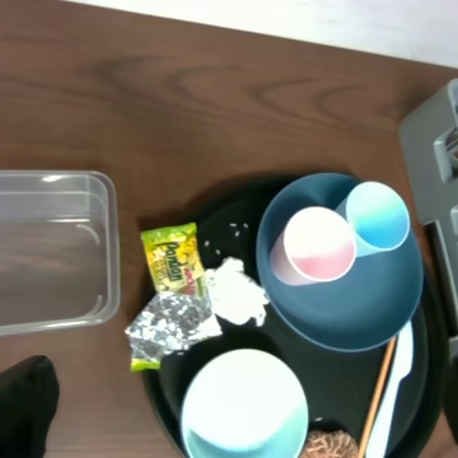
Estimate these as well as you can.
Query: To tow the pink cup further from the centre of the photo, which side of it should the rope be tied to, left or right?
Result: right
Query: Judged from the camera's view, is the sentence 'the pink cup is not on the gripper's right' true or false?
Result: false
